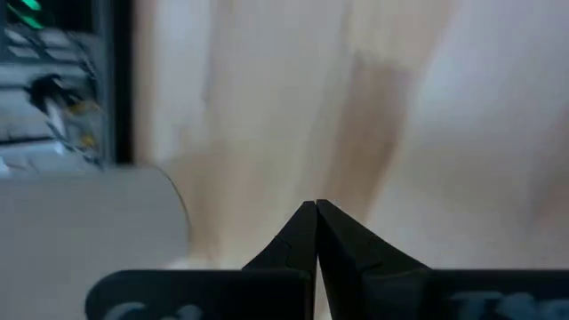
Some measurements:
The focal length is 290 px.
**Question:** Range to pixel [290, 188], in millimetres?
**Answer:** About 169 mm from the camera.

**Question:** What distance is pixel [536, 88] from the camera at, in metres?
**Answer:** About 0.094 m.

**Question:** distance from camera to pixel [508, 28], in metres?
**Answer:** About 0.095 m.

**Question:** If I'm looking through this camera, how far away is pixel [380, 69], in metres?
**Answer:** That's 0.124 m.

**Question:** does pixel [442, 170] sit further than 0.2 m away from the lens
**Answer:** no

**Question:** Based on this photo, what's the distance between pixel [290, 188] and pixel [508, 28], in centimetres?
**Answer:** approx 11.9 cm

